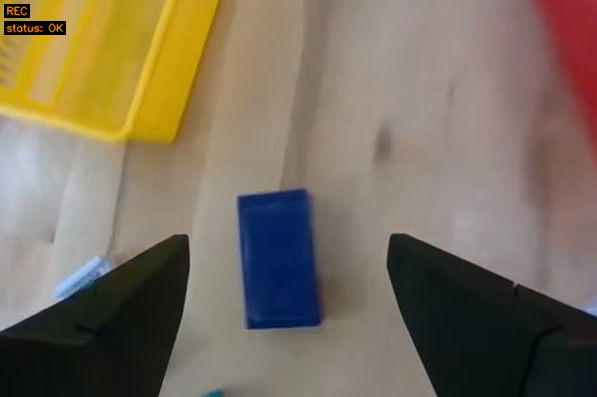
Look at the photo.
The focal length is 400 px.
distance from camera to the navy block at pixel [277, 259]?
~17.3 cm
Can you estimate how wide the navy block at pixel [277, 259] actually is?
~3.1 cm
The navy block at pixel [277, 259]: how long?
~5.9 cm
